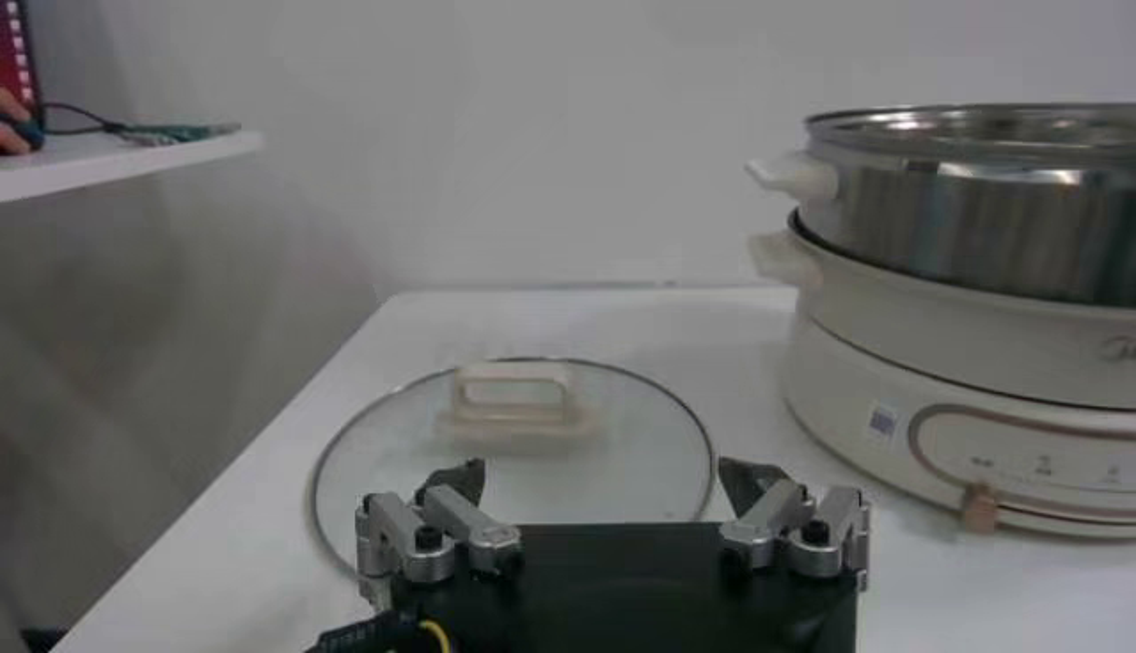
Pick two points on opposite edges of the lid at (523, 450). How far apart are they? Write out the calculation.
Actual size ≈ 28.5 cm
Edge pixels: (312, 481), (699, 425)
Apparent size = √((699 − 312)² + (481 − 425)²) = 391 px
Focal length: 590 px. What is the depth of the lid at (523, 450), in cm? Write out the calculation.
Depth = focal length × actual size ÷ apparent size = 590 × 28.5 ÷ 391 = 43.0 cm
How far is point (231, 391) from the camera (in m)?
0.84
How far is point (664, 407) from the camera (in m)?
0.47
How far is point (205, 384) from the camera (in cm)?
84.0
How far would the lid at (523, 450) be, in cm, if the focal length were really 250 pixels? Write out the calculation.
Depth = focal length × actual size ÷ apparent size = 250 × 28.5 ÷ 391 = 18.2 cm
